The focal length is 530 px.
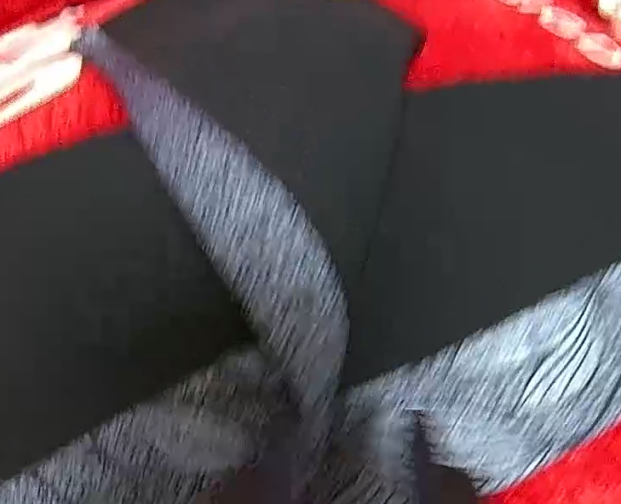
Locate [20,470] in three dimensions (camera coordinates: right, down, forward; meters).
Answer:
(-0.097, 0.069, 0.143)

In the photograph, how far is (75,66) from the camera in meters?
0.313

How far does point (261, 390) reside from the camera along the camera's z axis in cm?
15.4

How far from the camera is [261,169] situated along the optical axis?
16.8cm

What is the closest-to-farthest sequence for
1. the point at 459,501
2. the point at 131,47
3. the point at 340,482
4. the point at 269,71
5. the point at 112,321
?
the point at 459,501, the point at 340,482, the point at 112,321, the point at 269,71, the point at 131,47

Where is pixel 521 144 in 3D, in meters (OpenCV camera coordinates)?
(0.089, -0.047, 0.209)

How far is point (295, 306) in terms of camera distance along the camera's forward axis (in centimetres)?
15.3

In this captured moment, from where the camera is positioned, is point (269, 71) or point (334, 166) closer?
point (334, 166)

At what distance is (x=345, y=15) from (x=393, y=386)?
199 mm

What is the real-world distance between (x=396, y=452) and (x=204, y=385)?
0.062 metres

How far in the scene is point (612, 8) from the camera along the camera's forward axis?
0.350 m

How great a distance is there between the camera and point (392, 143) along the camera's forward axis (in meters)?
0.197

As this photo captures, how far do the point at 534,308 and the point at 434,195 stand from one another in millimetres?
57

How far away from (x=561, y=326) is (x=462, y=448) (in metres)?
0.055

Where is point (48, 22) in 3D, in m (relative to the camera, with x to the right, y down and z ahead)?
(-0.233, -0.207, 0.393)

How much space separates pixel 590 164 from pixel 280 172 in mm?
135

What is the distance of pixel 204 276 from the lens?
0.177m

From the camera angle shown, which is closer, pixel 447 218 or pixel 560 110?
pixel 447 218

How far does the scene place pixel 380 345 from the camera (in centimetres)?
16.2

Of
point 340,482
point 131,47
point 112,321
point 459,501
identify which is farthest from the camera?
point 131,47

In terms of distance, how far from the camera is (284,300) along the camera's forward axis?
154 millimetres

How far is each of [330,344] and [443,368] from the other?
0.038m

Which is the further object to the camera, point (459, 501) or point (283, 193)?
point (283, 193)
